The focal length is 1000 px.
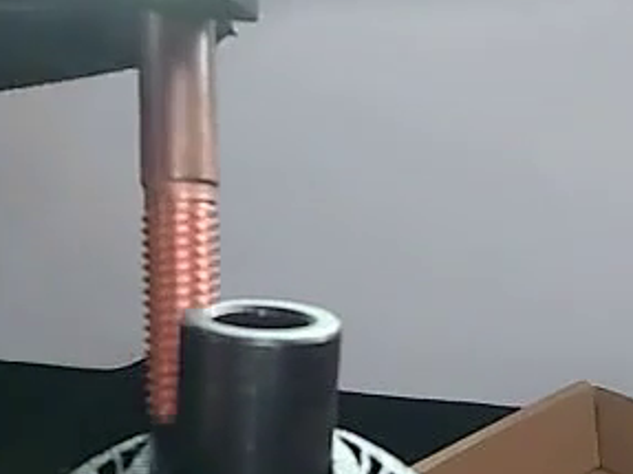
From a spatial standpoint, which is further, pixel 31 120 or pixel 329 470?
pixel 31 120

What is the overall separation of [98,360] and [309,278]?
0.158 meters

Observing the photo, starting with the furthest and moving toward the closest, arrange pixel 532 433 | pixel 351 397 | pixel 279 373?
pixel 351 397, pixel 532 433, pixel 279 373

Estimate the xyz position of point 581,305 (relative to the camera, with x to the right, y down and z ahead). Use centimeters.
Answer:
(12.7, 3.3, 48.5)

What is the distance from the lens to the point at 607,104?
1.492 ft

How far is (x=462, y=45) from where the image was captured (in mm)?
471

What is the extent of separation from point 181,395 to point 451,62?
0.374m

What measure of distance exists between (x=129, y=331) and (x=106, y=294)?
0.085 ft

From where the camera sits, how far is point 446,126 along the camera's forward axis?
1.591 feet

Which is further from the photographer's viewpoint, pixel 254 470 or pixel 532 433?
pixel 532 433

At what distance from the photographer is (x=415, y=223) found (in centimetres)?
50.5

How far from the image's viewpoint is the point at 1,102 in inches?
22.76

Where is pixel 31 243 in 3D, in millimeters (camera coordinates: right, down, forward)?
(-172, 4, 602)

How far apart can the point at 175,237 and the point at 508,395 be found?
0.398 m

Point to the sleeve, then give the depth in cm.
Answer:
[256, 439], 11.8 cm

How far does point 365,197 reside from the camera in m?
0.511

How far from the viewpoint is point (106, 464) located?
128 millimetres

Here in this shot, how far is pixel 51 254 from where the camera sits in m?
0.598
